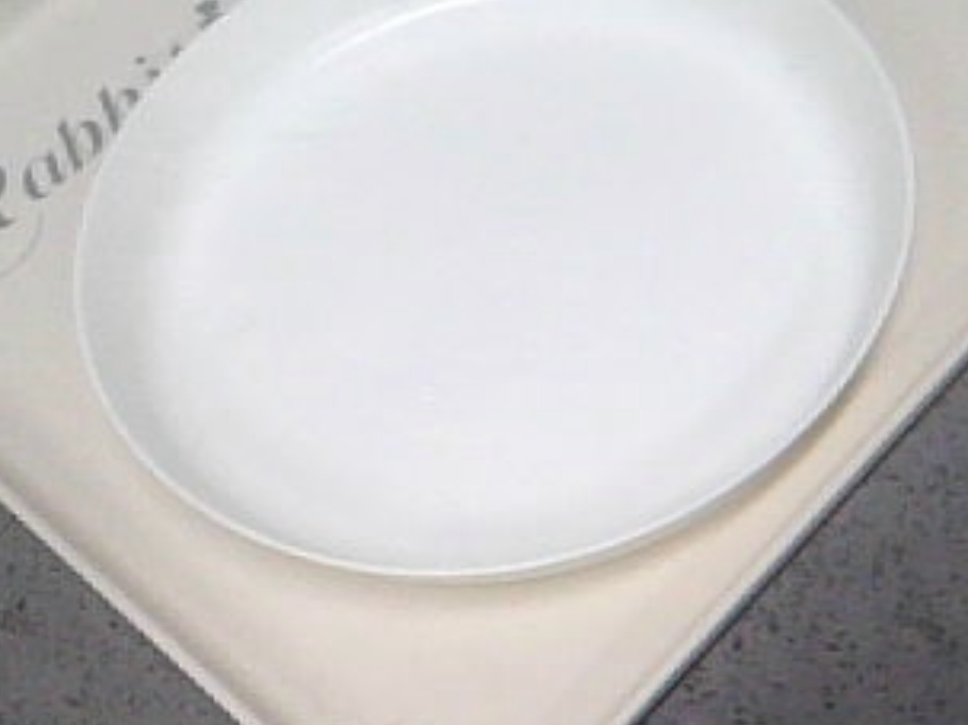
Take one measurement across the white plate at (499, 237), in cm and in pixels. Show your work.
Physical size ≈ 18.4 cm
Edge pixels: (83, 345), (904, 140)
Apparent size = √((904 − 83)² + (345 − 140)²) = 846 px
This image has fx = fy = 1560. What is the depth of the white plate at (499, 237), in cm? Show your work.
Distance from the camera = focal length × physical size / apparent size = 1560 × 18.4 / 846 = 33.9 cm
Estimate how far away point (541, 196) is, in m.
0.366
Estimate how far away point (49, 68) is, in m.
0.409
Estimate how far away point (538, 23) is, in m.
0.396
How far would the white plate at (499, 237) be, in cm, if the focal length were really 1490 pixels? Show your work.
Distance from the camera = focal length × physical size / apparent size = 1490 × 18.4 / 846 = 32.4 cm
